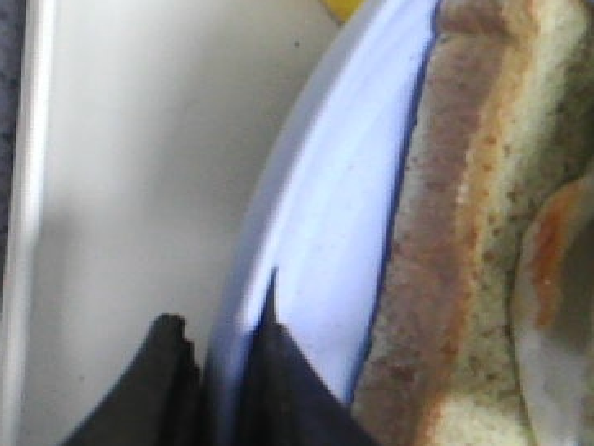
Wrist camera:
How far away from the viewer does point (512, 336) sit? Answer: 16 cm.
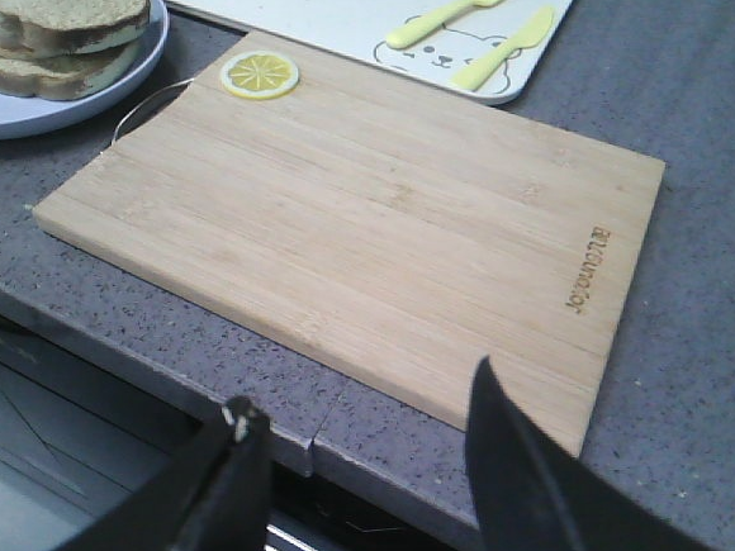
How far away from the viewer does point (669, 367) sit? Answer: 34 cm.
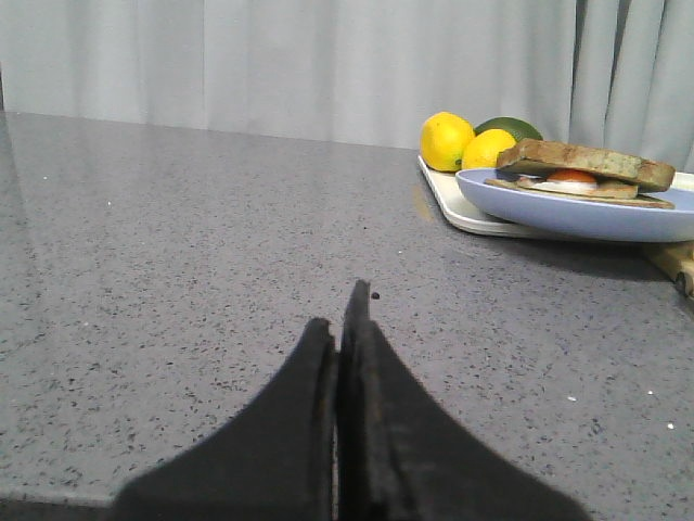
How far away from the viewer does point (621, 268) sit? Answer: 42 cm.
